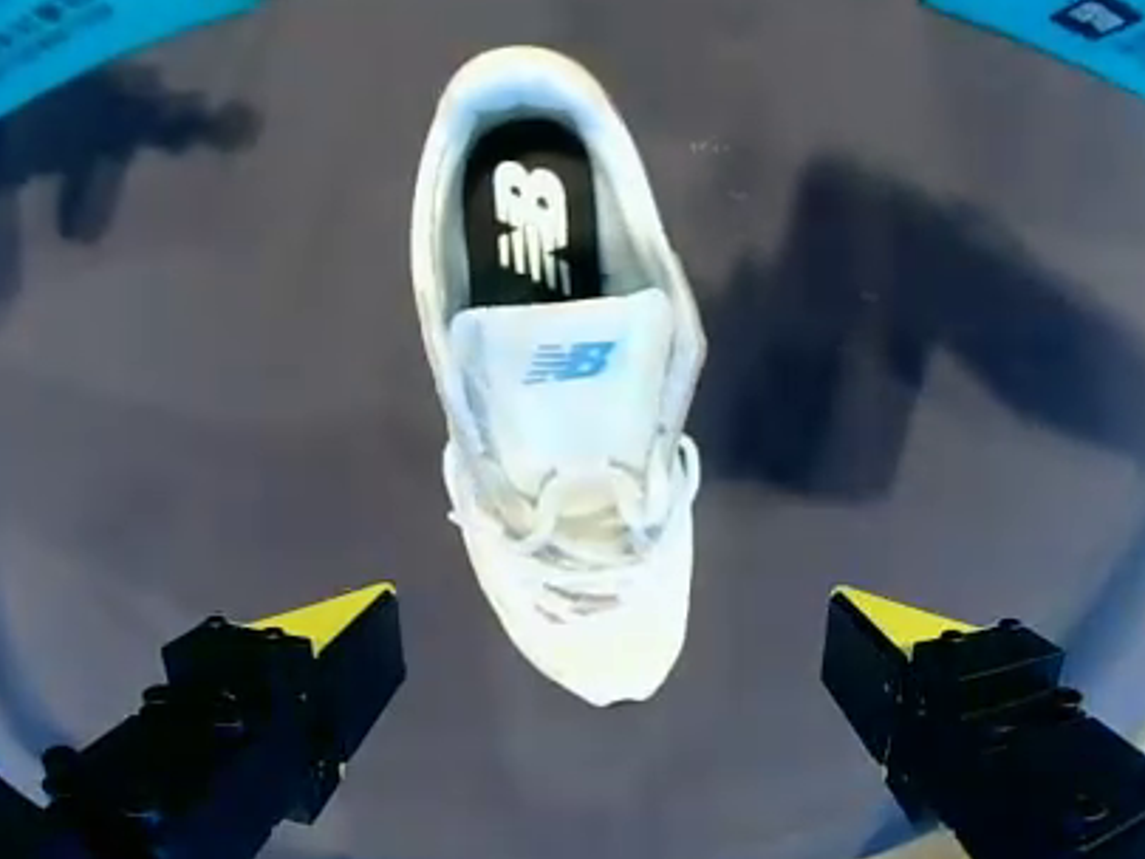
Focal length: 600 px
width of the shoe in scene	0.085 metres
the shoe camera distance	0.185 metres
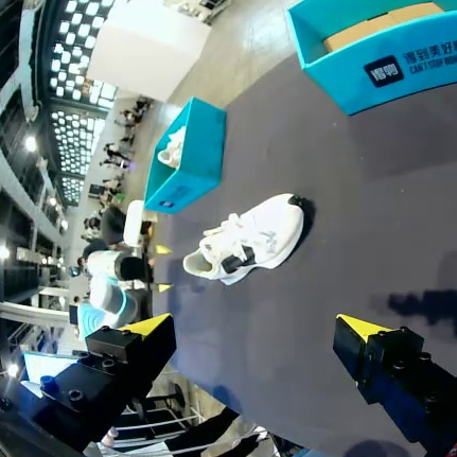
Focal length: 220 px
width of the white sneaker at (x=247, y=236) in scene	0.112 metres
the white sneaker at (x=247, y=236) camera distance	0.386 metres
